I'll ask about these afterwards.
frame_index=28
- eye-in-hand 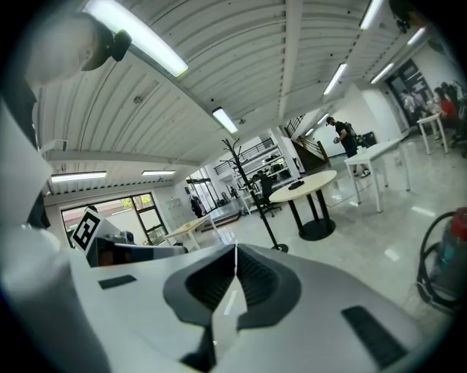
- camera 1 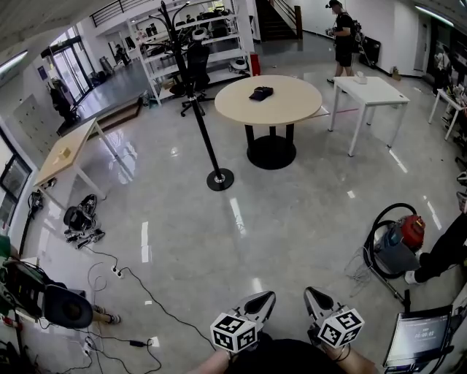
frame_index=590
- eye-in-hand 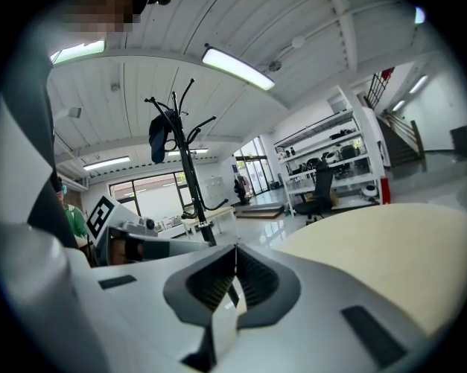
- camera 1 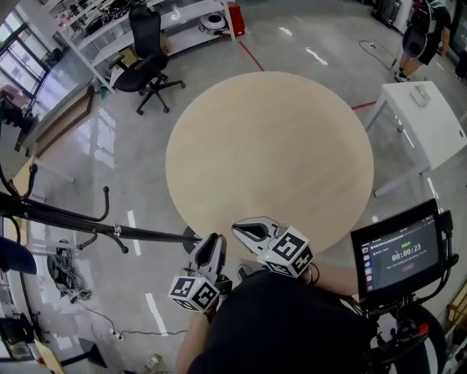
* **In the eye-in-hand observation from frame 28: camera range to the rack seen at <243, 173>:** 1.44 m
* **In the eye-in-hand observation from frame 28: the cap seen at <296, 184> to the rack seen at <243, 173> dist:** 0.72 m
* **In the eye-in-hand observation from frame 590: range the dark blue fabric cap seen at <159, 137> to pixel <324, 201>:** 1.97 m
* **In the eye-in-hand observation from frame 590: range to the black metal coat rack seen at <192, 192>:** 0.50 m
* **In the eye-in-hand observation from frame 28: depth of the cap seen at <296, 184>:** 1.38 m
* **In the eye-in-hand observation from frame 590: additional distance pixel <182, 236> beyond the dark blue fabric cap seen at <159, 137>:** 3.05 m
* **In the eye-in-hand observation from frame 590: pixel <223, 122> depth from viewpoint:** 2.71 m
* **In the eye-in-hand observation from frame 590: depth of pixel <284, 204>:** 3.19 m
